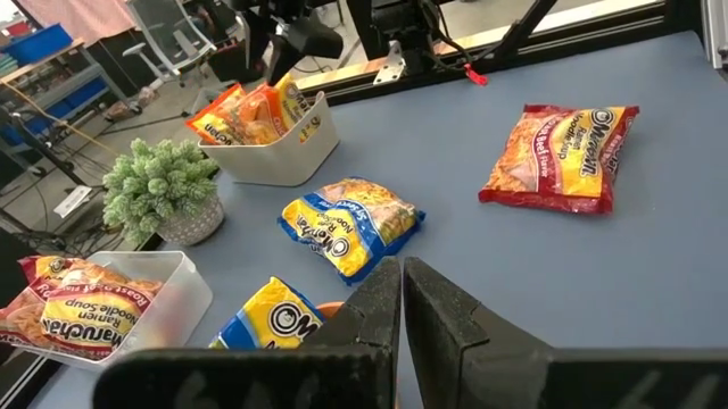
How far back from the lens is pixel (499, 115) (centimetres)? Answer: Estimated at 48.8 centimetres.
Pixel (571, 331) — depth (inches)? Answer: 10.4 inches.
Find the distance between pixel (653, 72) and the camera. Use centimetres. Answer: It's about 43.9 centimetres away.
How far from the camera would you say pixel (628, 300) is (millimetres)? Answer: I'd say 264 millimetres.
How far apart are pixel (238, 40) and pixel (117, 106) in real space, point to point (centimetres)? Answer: Straight line: 197.5 centimetres.
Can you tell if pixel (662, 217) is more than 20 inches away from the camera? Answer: No
